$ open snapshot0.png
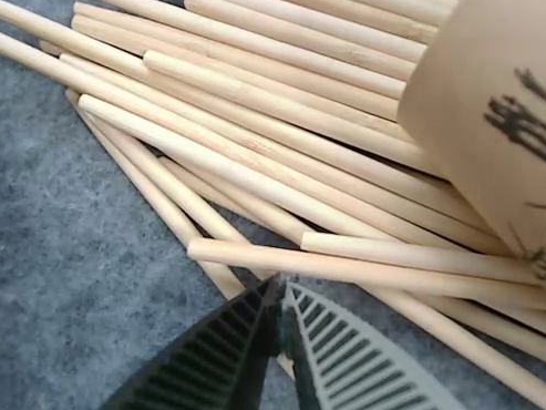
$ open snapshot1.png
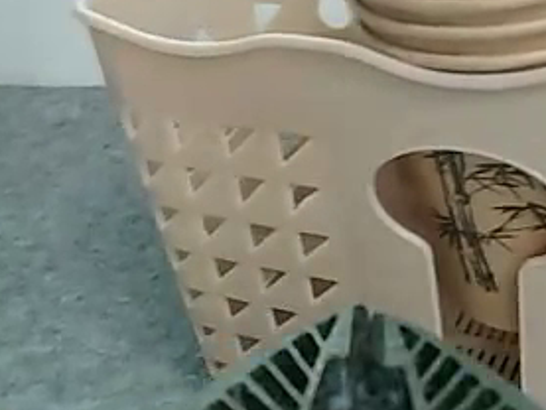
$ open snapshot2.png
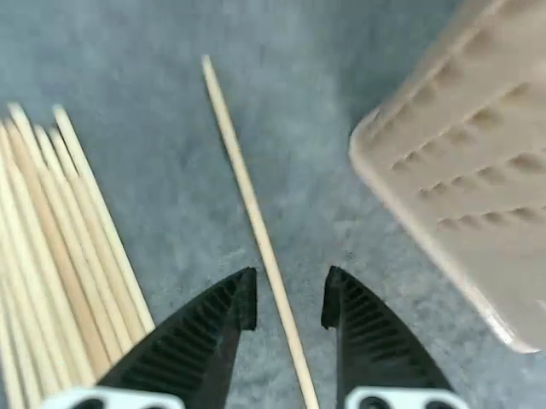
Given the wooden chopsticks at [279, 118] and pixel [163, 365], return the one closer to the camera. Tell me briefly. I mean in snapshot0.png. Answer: Depth-wise, of the wooden chopsticks at [279, 118] and pixel [163, 365], the nearer is pixel [163, 365].
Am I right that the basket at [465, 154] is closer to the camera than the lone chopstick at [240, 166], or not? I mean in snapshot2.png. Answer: yep
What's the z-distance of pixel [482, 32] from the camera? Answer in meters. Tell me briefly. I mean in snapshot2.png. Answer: The distance from the camera to pixel [482, 32] is 0.087 metres.
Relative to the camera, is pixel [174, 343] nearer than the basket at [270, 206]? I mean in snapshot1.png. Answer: nope
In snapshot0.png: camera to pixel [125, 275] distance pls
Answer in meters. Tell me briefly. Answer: The camera sees pixel [125, 275] at a depth of 0.140 metres.
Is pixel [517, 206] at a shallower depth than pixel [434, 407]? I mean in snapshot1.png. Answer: nope
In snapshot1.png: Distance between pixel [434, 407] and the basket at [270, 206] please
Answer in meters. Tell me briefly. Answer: As the crow flies, pixel [434, 407] to the basket at [270, 206] is 0.134 metres.
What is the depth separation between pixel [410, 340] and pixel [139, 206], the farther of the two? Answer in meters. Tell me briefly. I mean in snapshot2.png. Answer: The camera's distance to pixel [139, 206] is greater than its distance to pixel [410, 340] by 0.093 metres.
